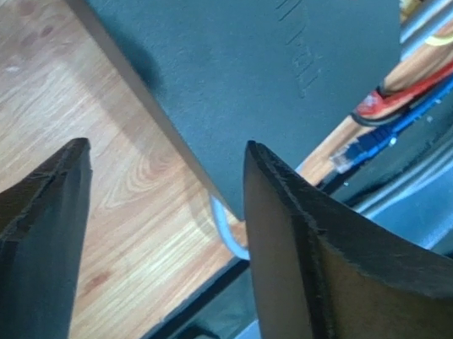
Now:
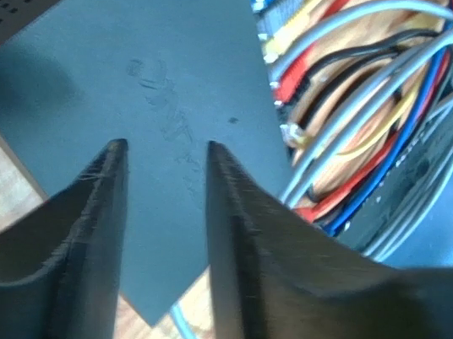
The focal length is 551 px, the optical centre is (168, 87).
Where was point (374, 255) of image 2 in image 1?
[405, 187]
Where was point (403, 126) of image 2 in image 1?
out of view
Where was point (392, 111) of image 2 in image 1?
out of view
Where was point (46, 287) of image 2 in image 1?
on the gripper
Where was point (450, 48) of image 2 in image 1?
out of view
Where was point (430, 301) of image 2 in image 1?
on the gripper
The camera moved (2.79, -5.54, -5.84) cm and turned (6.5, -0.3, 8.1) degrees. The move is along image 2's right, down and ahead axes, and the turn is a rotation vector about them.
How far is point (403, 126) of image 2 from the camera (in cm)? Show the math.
Same point in image 1: out of view, so can't triangulate
Estimated depth ≈ 41.0 cm
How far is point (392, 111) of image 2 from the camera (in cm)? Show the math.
Same point in image 1: out of view, so can't triangulate
Estimated depth ≈ 40.3 cm
